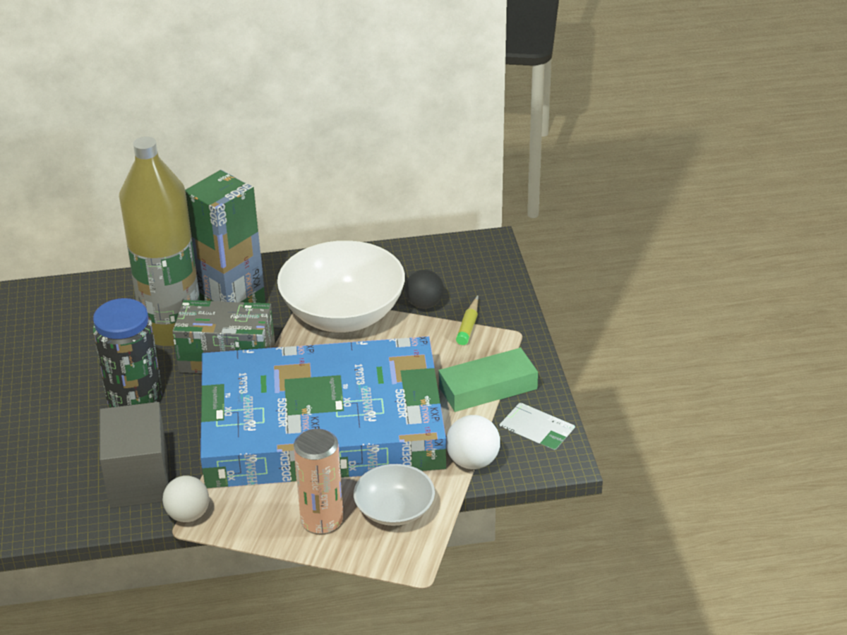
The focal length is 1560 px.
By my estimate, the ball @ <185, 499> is 190 cm from the camera.
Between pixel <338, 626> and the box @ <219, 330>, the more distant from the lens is pixel <338, 626>.
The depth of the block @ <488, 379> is 209 cm.
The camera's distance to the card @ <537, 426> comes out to 206 cm.
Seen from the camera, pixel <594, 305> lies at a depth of 360 cm.
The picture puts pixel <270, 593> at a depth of 294 cm.
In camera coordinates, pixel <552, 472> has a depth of 199 cm.
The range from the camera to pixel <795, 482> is 315 cm.
